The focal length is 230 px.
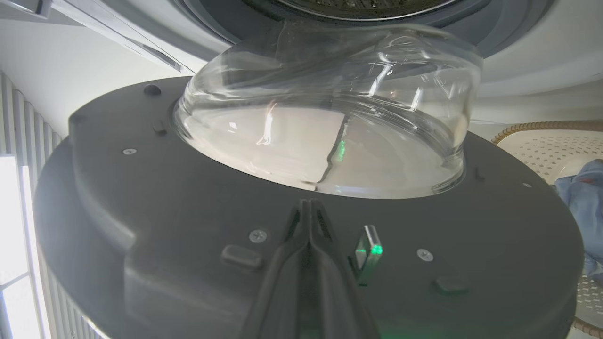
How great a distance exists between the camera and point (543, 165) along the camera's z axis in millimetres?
386

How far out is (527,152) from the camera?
0.380 metres

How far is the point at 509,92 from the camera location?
0.275 metres

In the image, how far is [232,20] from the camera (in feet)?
0.967

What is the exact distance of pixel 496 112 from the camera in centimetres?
35.6

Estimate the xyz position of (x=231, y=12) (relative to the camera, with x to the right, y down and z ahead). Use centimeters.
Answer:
(-8.7, -20.1, 29.2)

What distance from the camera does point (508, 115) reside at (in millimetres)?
352

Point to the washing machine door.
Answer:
[189, 226]

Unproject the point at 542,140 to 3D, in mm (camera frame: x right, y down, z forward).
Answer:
(371, -47, 341)

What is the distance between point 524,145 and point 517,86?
177 millimetres

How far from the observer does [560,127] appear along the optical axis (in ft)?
0.982

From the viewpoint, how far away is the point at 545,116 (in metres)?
0.306
